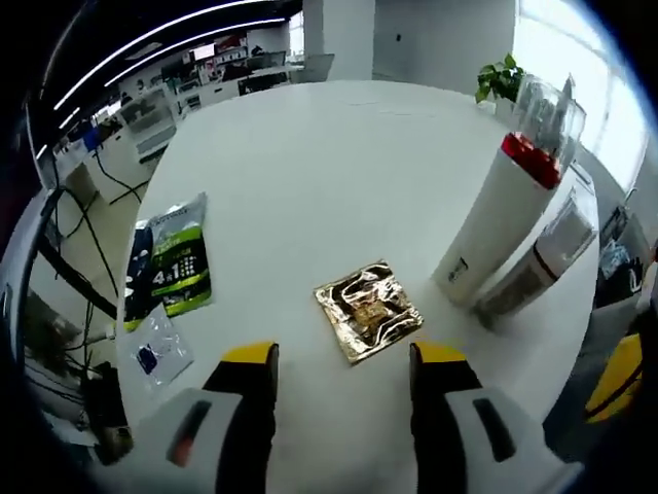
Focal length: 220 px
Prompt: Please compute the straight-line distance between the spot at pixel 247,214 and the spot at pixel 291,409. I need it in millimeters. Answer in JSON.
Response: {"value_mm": 190}

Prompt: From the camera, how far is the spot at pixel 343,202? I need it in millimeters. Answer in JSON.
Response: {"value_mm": 231}

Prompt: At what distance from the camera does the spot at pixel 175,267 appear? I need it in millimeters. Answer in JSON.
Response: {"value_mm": 173}

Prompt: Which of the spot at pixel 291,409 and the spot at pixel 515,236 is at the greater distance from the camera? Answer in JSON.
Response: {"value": "spot at pixel 291,409"}

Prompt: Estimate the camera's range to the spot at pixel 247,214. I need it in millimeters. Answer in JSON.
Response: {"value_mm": 220}

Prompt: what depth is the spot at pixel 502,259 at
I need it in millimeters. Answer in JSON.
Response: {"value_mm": 106}

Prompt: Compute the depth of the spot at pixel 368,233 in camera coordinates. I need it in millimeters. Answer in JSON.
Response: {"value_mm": 204}

